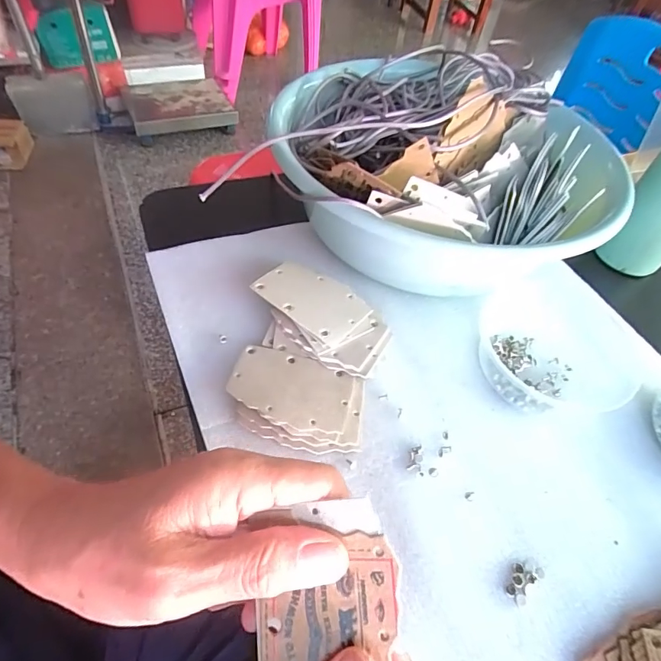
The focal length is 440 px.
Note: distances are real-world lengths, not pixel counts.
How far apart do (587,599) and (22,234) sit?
1673 millimetres

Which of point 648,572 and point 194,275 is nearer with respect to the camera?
point 648,572

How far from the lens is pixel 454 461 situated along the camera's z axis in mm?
297

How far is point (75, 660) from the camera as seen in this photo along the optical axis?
29.7cm

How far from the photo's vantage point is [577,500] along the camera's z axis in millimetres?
292

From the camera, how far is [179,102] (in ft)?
6.004

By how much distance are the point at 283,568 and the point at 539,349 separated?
11.22 inches

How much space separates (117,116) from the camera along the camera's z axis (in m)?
1.865

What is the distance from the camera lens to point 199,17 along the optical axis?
6.759 feet

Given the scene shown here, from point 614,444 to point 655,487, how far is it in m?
0.035

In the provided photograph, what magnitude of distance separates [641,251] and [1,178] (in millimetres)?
1970

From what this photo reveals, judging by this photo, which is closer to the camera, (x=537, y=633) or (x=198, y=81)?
(x=537, y=633)

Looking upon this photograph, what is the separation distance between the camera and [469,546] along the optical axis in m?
0.267

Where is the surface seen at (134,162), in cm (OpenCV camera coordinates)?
(-79.1, -67.7, 178.3)

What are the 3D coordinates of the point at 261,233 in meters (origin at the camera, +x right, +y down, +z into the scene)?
(-0.065, -0.091, 0.416)

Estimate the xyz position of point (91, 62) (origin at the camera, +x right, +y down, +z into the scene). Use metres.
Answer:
(-0.979, -1.098, 1.811)

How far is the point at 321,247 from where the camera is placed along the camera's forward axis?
1.357 ft

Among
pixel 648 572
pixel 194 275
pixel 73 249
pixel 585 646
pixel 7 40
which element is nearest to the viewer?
pixel 585 646

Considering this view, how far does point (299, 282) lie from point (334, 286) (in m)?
0.029

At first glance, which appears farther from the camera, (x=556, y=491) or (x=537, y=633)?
(x=556, y=491)

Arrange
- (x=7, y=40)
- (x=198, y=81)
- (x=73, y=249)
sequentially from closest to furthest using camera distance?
(x=73, y=249)
(x=7, y=40)
(x=198, y=81)

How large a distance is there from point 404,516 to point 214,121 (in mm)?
1922

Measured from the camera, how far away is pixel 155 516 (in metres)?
0.161
